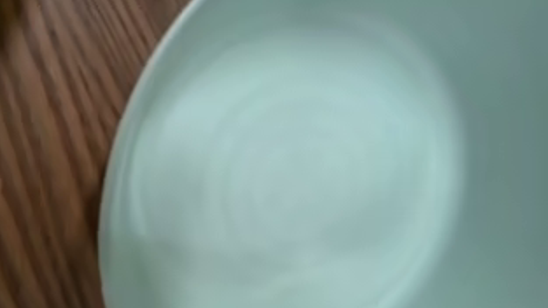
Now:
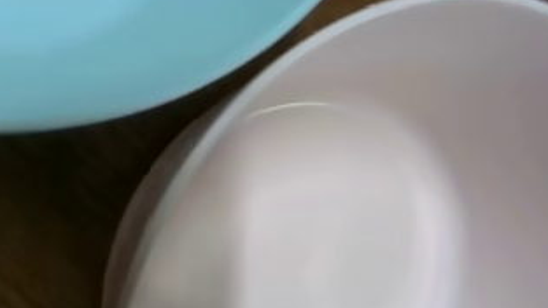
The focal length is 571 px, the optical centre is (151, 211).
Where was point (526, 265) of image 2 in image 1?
out of view
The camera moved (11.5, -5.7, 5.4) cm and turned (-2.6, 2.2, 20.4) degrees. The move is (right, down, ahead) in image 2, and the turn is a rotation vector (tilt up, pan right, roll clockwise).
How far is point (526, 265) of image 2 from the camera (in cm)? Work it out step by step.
Same point in image 1: out of view, so can't triangulate
Depth ≈ 12.6 cm
